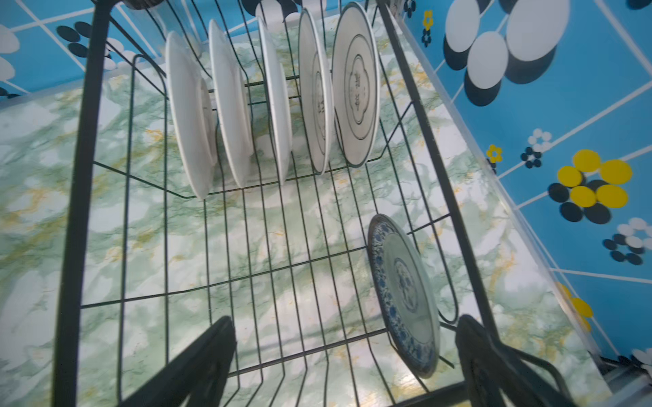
Operator: Does dragging the dish rack located at <89, 141> leftward take it away from the middle of the image? Answer in JSON.
Robot: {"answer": "yes"}
Operator: Between saying the dish rack located at <89, 141> is on the photo's right and saying it is on the photo's left, which is the mistake, the second or the first? Answer in JSON.
Robot: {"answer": "the first"}
